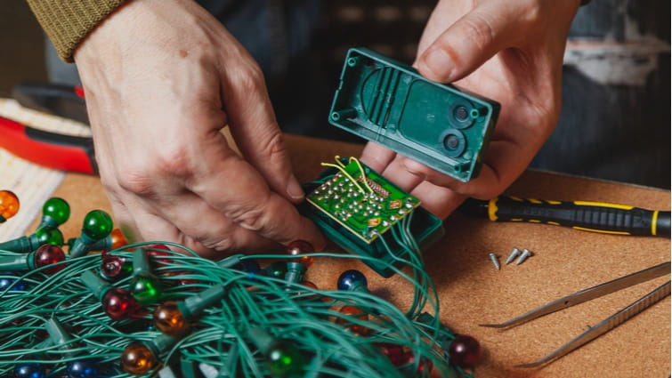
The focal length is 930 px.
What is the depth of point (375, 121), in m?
0.444
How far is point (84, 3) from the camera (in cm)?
44.1
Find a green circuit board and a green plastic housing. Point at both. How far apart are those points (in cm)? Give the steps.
Green circuit board: at (362, 201), depth ≈ 44.5 cm
Green plastic housing: at (413, 114), depth ≈ 43.5 cm
Offset across the image ≈ 4.7 cm
Depth offset = 44.5 − 43.5 = 1.0 cm
Distance = √(offset across the image² + depth offset²) = √(4.7² + 1.0²) = 4.8 cm
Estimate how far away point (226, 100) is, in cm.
43.9
